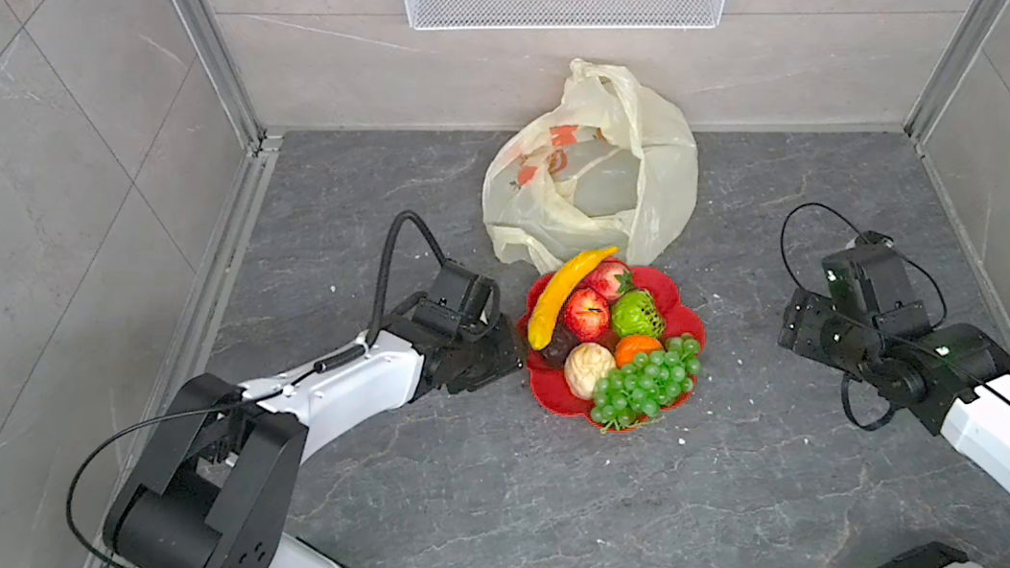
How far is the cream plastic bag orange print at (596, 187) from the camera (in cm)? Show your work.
Edge pixels: (524, 123), (668, 251)
True size ≈ 30.1 cm
Apparent size = √((668 - 524)² + (251 - 123)²) = 193 px
Focal length ≈ 700 px
Depth = focal length × true size / apparent size = 700 × 30.1 / 193 = 109.2 cm
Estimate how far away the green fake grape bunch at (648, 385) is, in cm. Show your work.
Edge pixels: (592, 417), (705, 353)
True size ≈ 16.2 cm
Apparent size = √((705 - 592)² + (417 - 353)²) = 130 px
Depth = focal length × true size / apparent size = 700 × 16.2 / 130 = 87.2 cm
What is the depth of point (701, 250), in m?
1.071
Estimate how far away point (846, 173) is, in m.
1.172
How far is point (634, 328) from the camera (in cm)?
92.6
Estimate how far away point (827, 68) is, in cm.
117.1
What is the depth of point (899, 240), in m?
1.093
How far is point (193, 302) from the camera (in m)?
1.075
